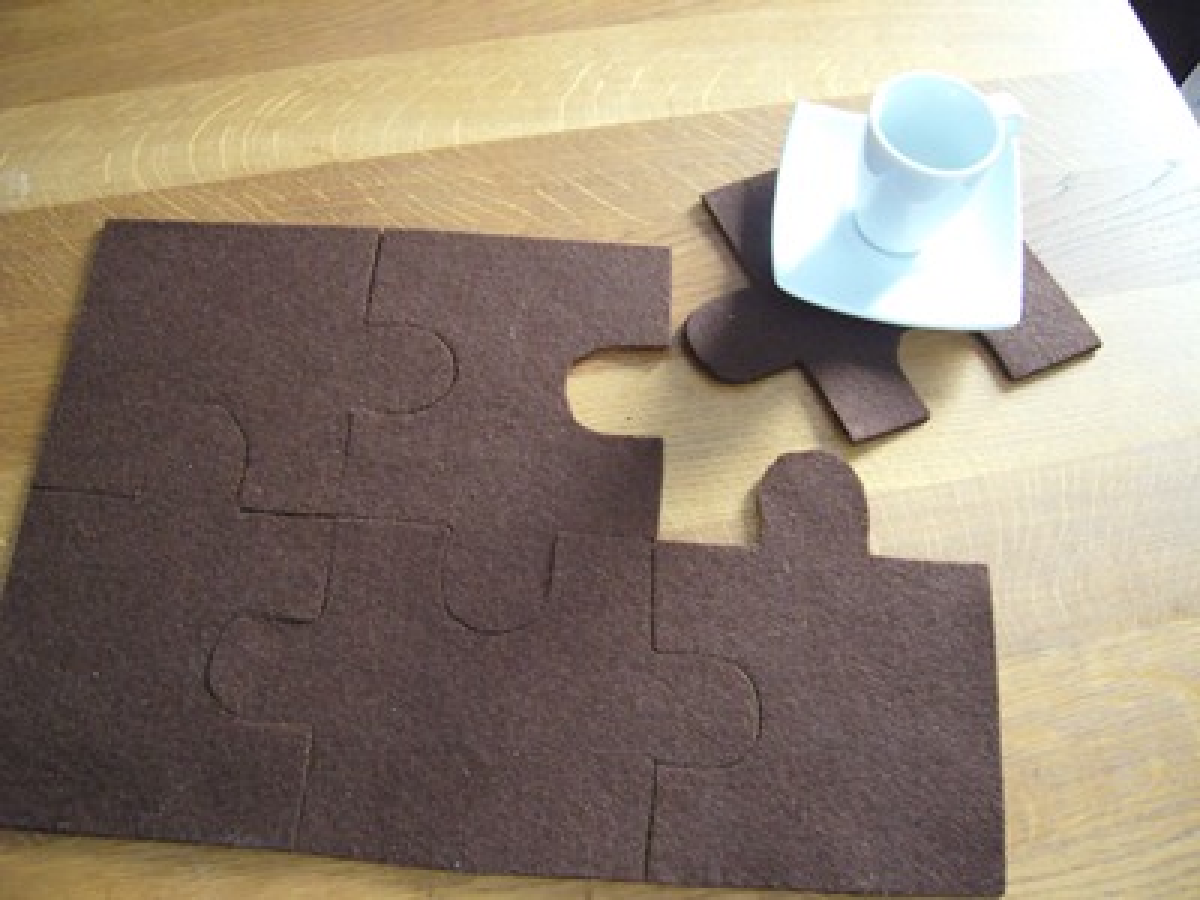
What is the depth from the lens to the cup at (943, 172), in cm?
54.9
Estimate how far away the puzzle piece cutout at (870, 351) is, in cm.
57.4
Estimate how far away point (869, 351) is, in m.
0.57
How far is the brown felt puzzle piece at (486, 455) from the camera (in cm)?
54.2
